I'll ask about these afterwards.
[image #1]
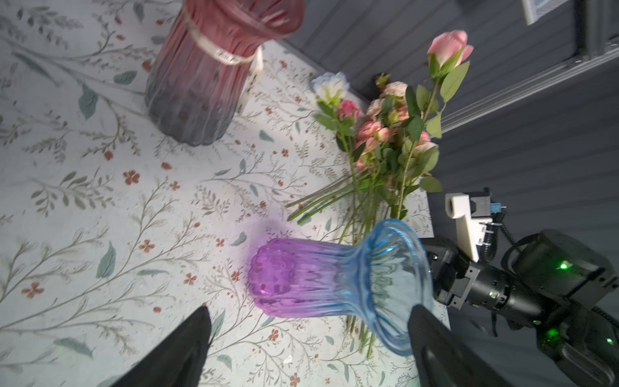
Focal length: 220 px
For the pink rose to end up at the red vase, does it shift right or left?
left
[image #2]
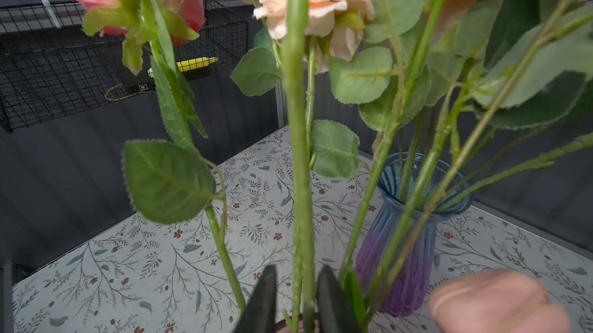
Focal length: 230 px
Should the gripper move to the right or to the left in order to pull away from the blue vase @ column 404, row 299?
left
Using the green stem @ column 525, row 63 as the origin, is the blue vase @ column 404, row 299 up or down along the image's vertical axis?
down
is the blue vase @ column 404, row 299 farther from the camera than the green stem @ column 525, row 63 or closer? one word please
farther
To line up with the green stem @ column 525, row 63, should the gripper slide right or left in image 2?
right
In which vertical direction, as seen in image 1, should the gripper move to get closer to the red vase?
up
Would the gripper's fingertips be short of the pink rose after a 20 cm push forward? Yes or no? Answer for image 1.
Yes.
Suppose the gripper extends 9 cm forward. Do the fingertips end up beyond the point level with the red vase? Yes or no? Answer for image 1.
No.
